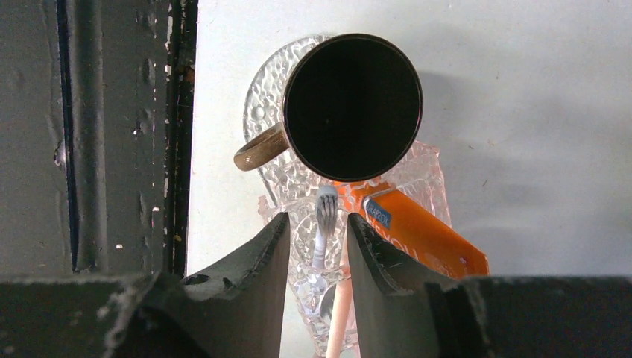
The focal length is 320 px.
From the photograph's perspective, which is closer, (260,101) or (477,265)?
(477,265)

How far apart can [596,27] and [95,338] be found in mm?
366

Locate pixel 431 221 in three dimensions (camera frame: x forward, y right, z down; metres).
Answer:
(0.133, 0.047, 0.017)

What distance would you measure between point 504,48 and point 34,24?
1.032 ft

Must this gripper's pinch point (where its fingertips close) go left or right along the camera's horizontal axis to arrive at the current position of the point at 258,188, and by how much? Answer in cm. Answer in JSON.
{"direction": "left", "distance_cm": 4.4}

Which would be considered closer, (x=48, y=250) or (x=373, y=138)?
(x=373, y=138)

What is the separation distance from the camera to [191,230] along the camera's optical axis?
0.240m

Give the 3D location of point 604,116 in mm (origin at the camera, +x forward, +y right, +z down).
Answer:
(286, 258, -57)

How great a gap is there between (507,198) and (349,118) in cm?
18.1

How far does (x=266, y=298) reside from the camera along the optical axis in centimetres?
7.9

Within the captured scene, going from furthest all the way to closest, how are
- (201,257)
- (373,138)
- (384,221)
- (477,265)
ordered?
(201,257), (373,138), (384,221), (477,265)

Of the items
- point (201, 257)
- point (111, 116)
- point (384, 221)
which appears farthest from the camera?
point (201, 257)

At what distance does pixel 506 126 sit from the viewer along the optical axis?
26.9cm

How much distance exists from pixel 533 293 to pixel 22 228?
28.2 centimetres

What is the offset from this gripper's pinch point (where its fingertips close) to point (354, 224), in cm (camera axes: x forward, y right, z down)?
(-2.7, 1.4, 0.0)

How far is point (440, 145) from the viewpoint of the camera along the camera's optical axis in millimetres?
262

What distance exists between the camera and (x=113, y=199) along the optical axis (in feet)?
0.719

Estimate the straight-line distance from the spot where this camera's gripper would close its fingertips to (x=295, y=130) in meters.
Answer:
0.042

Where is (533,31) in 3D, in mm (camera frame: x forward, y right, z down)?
(250, 170, -117)

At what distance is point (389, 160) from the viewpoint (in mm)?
159

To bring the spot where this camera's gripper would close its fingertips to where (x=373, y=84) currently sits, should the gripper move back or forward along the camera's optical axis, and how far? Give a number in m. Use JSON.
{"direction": "forward", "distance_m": 0.028}

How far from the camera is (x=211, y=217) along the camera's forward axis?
240 mm

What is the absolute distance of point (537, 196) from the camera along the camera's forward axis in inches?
11.66

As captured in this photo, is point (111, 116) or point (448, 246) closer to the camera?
point (448, 246)

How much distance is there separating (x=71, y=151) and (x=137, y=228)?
66 millimetres

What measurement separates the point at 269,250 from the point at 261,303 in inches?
1.02

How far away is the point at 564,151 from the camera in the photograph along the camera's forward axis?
0.288 meters
